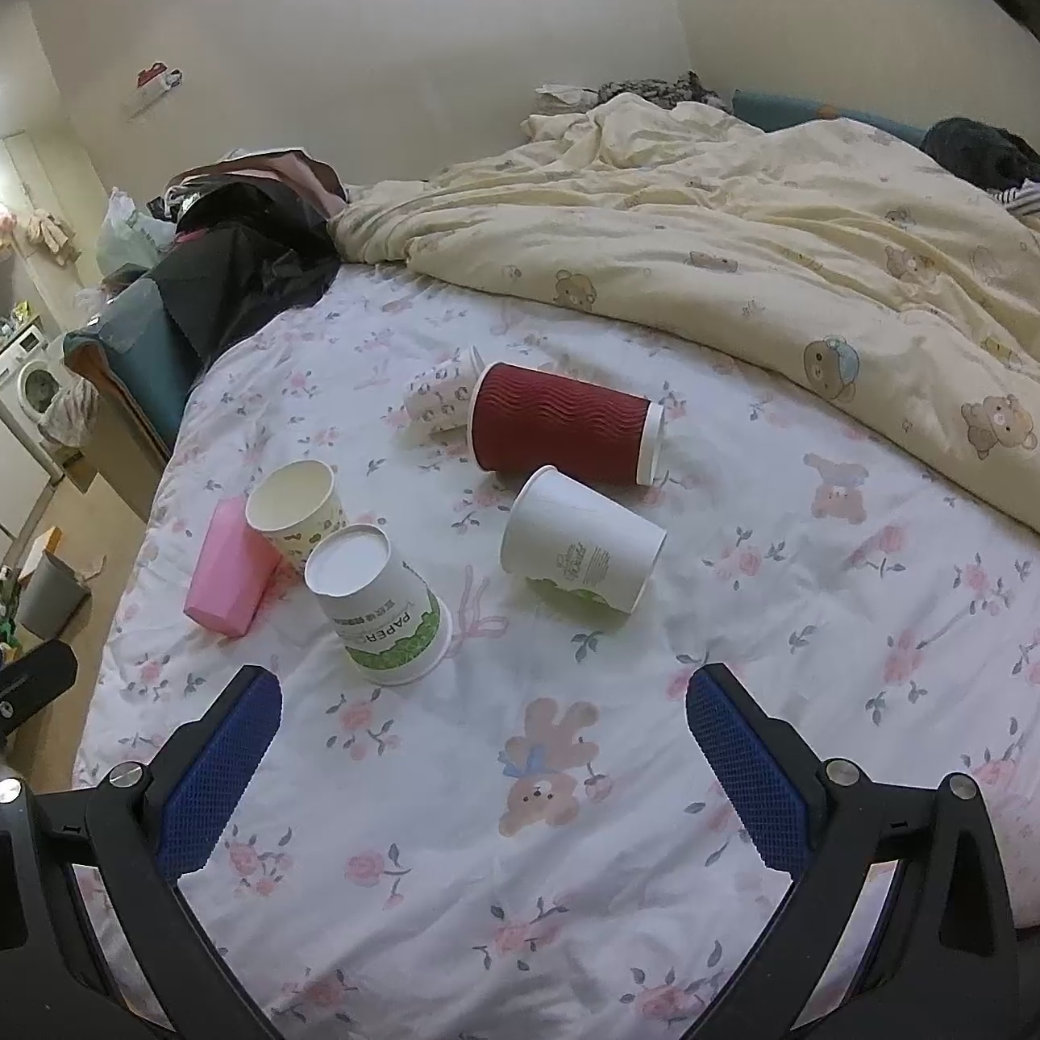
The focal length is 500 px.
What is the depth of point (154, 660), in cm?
33.5
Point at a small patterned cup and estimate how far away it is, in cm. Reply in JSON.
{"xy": [437, 397], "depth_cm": 41.0}
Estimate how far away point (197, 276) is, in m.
0.669
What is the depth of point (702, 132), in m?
0.763
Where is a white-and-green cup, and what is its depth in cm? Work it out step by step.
Position in the image: (579, 549)
Opposite edges: (510, 510), (649, 577)
Apparent size = √((649 - 510)² + (577 - 510)²) = 154 px
True size ≈ 8.3 cm
Depth = focal length × true size / apparent size = 500 × 8.3 / 154 = 26.9 cm
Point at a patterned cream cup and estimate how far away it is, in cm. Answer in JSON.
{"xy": [299, 506], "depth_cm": 32.6}
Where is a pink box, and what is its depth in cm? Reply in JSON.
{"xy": [228, 577], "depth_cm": 32.7}
